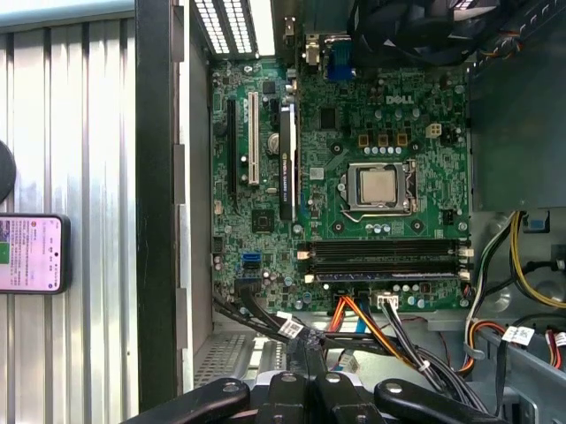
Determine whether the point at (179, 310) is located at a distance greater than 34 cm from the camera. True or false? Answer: false
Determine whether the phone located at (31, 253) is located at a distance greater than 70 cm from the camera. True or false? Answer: false
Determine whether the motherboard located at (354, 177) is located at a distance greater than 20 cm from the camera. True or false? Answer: true
